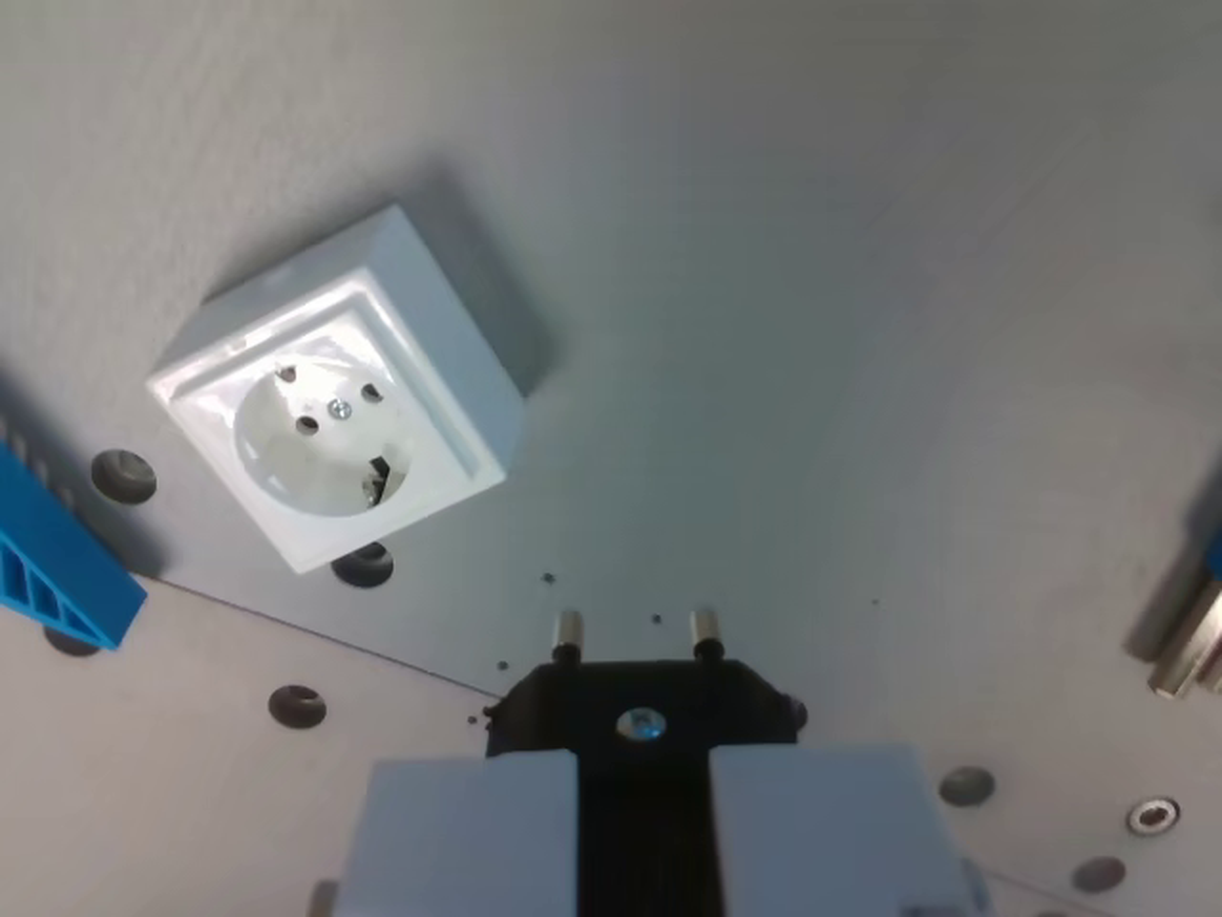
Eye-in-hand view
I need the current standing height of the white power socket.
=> 0.049 meters.
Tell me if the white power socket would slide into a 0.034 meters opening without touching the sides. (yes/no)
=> No.
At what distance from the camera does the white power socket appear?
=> 0.283 meters.
